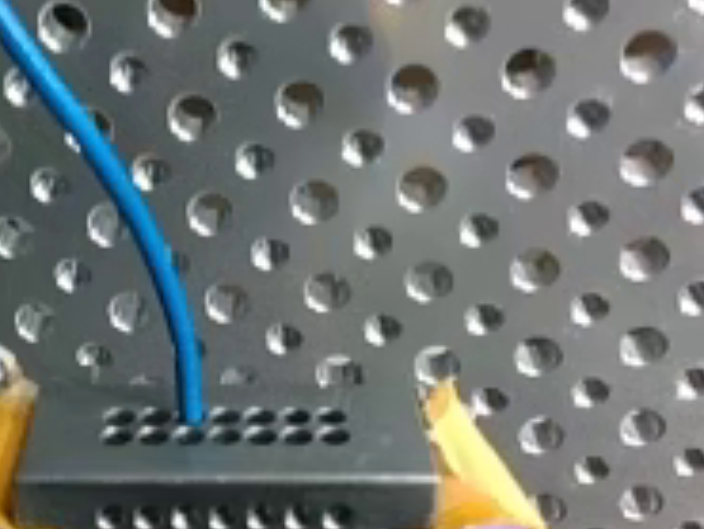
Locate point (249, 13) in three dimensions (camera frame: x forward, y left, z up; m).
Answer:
(0.201, 0.018, 0.044)

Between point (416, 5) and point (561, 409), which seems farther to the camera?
point (561, 409)

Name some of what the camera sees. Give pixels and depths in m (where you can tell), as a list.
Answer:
- black connector (226, 477): 0.109 m
- blue cable (9, 24)

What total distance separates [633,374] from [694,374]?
0.014 m

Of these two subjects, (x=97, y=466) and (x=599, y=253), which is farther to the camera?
(x=599, y=253)

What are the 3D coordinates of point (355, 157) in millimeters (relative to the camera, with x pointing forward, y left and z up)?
(217, -1, 20)

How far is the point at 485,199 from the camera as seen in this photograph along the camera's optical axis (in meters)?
0.221

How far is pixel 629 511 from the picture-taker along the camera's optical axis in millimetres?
260

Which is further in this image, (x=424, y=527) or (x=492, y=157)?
(x=492, y=157)

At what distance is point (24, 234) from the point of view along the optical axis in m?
0.225

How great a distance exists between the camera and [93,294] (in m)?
0.227

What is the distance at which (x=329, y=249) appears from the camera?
22.5cm

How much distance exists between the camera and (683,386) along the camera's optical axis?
246 mm

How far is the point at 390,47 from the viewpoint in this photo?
0.205m

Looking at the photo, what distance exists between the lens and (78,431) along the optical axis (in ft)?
0.377

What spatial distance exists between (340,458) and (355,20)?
10.9cm

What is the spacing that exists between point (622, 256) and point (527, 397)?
36mm

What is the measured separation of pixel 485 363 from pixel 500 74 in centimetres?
6.2
